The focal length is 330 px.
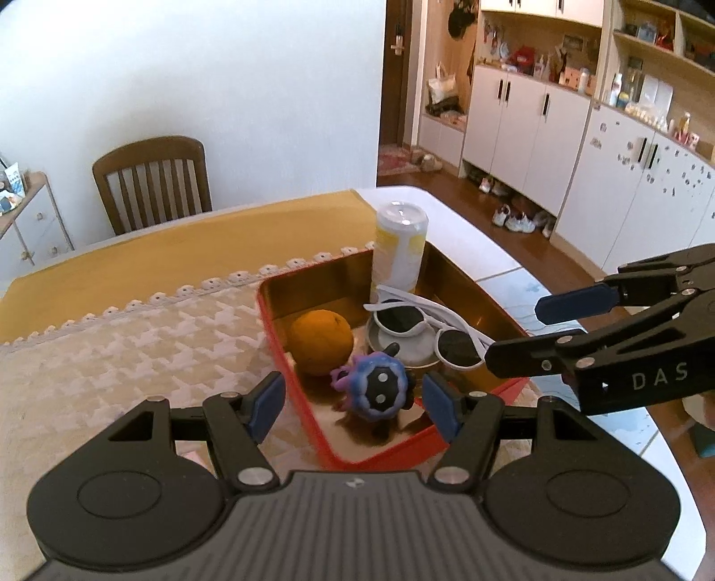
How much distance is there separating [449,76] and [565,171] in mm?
1558

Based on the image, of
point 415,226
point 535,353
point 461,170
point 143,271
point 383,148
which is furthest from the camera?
point 383,148

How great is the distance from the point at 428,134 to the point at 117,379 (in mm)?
3029

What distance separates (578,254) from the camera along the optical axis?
1676 millimetres

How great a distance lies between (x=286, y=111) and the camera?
102.3cm

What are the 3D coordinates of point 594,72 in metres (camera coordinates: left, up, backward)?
(-1.451, 1.364, -1.265)

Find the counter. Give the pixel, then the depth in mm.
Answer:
[500, 267], 421 mm

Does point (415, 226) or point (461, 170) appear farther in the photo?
point (461, 170)

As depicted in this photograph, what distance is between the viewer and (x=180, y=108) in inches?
33.63

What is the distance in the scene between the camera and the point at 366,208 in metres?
0.514

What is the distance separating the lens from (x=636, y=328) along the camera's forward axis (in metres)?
0.089

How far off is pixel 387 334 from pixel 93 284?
40.8 cm

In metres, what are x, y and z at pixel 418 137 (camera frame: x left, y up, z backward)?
(-0.601, 1.498, -2.832)

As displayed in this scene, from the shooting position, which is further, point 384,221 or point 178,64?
point 178,64

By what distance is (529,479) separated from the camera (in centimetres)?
5.3

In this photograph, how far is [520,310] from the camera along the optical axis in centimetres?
36.0

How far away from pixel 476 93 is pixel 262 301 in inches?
98.06

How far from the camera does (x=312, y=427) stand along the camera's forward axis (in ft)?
0.637
